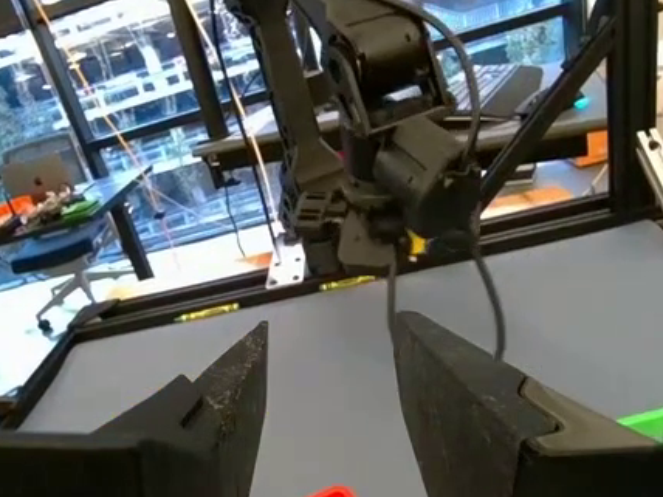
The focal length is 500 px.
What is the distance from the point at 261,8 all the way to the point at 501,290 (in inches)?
15.67

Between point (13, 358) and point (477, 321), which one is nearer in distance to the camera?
point (477, 321)

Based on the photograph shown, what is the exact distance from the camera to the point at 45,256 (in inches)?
106.39

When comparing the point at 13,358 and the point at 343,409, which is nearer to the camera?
the point at 343,409

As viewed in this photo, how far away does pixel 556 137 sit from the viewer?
2.668ft

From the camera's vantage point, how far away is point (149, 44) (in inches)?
119.93

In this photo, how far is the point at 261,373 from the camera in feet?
0.29

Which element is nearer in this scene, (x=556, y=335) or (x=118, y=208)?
(x=556, y=335)

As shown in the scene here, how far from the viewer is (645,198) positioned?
0.60m

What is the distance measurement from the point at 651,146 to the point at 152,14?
122.70 inches

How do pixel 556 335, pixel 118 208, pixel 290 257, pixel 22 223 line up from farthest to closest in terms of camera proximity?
pixel 118 208, pixel 22 223, pixel 290 257, pixel 556 335

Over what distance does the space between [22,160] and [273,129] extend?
1.82m

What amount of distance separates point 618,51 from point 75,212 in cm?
191.4

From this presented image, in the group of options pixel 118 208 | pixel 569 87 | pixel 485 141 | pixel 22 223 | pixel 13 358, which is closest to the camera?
pixel 569 87

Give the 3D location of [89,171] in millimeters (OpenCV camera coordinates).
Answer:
(-1650, -527, 3240)

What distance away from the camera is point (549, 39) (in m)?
3.31

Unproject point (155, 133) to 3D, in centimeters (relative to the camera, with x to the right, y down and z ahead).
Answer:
(-117.2, -76.3, 322.4)

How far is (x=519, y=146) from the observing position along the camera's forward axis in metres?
0.58

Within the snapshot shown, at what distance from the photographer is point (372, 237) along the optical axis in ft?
1.48

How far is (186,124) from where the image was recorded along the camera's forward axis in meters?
3.23

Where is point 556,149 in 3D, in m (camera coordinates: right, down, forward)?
(0.349, -0.155, 0.826)

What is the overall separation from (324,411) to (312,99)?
0.34 m

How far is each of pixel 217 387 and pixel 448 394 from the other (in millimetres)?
35
